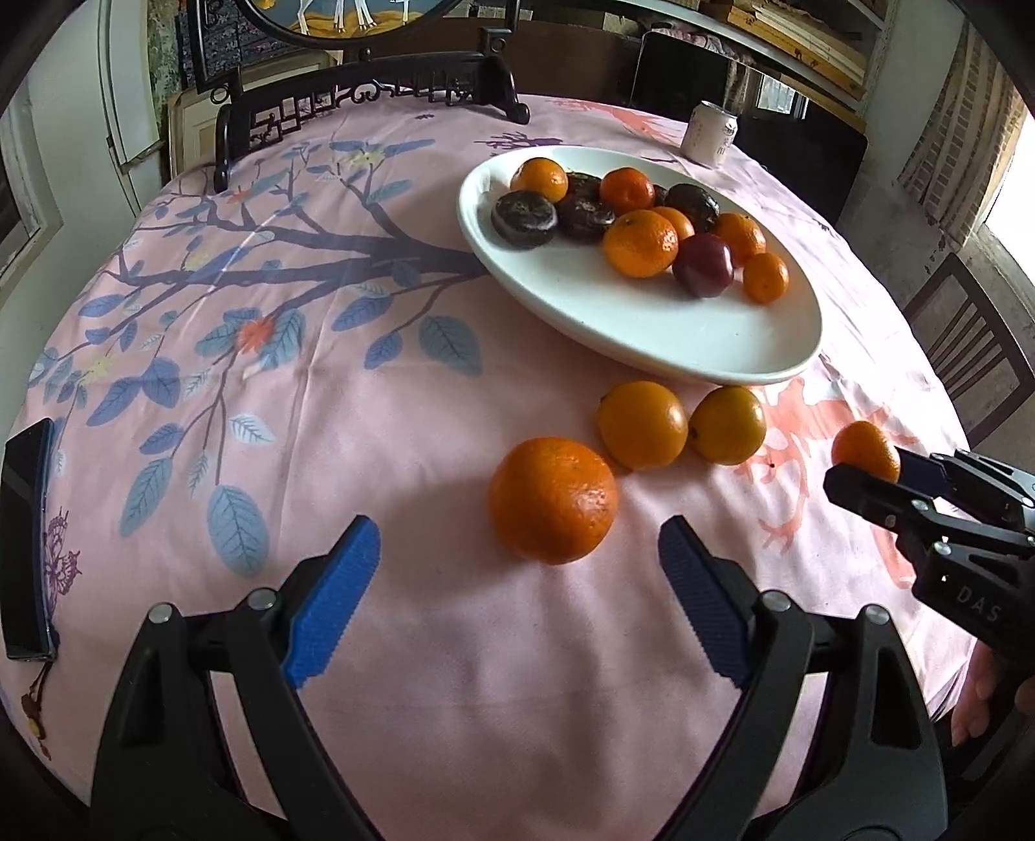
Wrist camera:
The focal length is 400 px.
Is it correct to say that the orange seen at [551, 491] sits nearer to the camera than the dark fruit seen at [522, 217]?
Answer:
yes
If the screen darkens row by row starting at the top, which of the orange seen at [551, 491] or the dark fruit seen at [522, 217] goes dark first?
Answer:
the dark fruit
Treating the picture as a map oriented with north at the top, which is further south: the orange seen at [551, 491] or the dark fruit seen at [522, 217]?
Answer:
the orange
